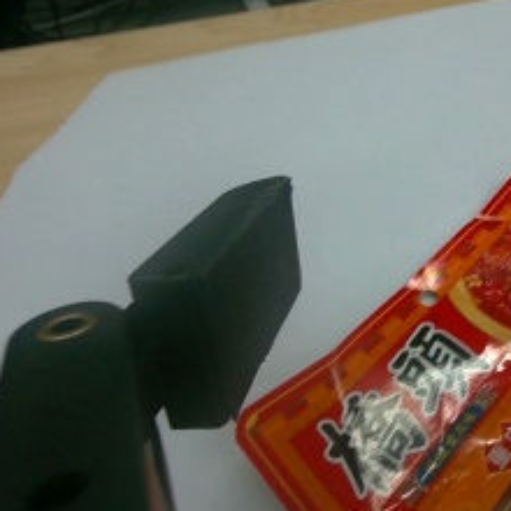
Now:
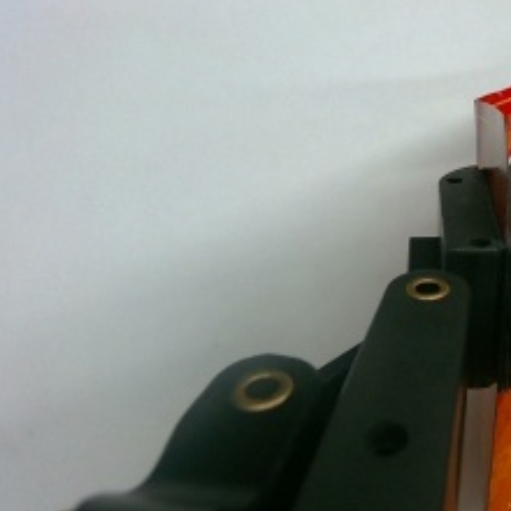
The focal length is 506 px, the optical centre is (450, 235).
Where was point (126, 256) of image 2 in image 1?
hidden
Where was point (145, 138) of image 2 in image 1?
hidden
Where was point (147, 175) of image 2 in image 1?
hidden
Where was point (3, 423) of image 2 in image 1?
out of view
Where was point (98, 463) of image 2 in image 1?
out of view
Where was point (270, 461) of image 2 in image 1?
on the gripper
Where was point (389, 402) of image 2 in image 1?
on the gripper
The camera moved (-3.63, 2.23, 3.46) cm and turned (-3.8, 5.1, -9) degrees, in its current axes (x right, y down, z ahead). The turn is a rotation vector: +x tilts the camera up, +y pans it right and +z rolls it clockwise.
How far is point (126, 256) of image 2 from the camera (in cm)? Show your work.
Match in image 1: hidden, so can't triangulate
Depth by eye ≈ 13.7 cm
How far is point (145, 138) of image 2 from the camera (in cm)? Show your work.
Match in image 1: hidden, so can't triangulate
Depth by eye ≈ 16.0 cm
